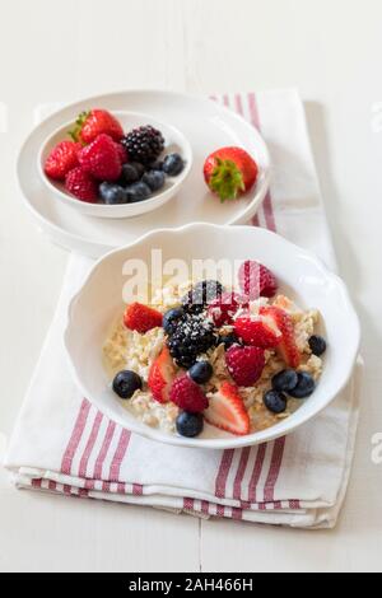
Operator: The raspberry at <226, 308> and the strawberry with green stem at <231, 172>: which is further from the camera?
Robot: strawberry with green stem
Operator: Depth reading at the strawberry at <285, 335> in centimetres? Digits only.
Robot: 72.6
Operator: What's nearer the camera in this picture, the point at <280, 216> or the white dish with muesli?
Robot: white dish with muesli
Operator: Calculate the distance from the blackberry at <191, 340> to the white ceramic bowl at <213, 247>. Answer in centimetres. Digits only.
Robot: 10.9
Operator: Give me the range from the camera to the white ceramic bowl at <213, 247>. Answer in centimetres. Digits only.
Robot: 80.6
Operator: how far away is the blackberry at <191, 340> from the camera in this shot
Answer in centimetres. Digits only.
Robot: 71.6
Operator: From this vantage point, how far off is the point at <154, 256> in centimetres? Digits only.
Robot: 80.1
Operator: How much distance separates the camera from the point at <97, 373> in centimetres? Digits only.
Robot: 74.0
